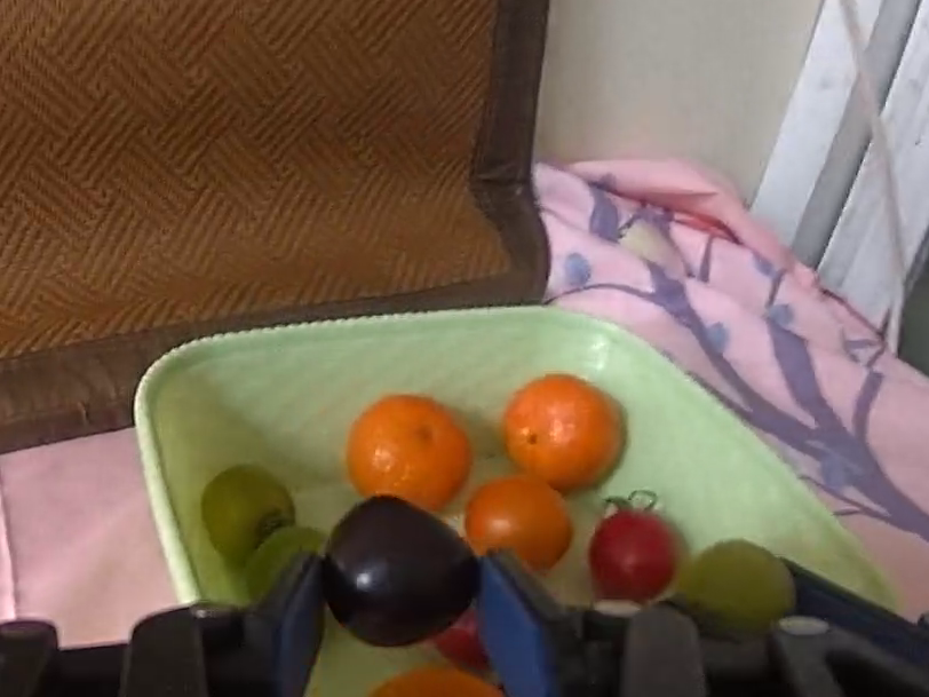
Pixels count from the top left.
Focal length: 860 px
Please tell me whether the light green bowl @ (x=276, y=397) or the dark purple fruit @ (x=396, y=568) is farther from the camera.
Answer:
the light green bowl
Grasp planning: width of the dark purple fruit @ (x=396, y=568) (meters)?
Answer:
0.027 m
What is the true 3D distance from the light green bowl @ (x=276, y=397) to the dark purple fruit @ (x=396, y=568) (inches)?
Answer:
4.8 in
